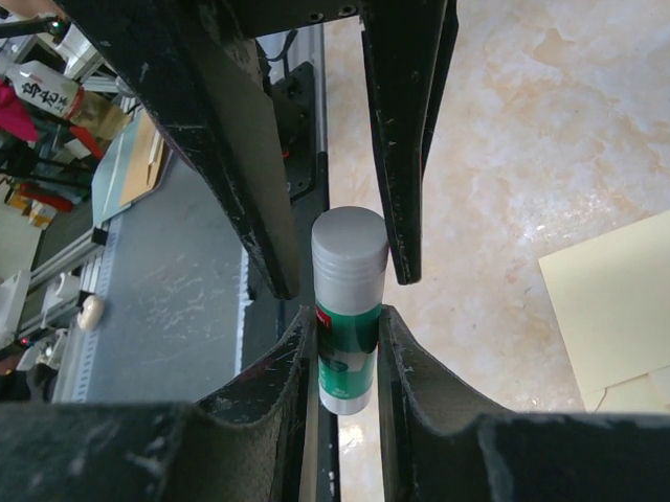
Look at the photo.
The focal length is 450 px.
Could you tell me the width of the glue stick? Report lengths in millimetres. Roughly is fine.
Around 18 mm
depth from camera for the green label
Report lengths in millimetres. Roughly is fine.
Around 128 mm
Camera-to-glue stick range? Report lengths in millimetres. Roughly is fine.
Around 110 mm
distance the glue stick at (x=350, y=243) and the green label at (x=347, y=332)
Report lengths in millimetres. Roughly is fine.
Around 31 mm
